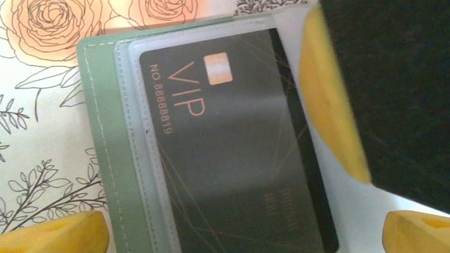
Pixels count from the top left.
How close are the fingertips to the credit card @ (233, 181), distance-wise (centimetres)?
1.7 cm
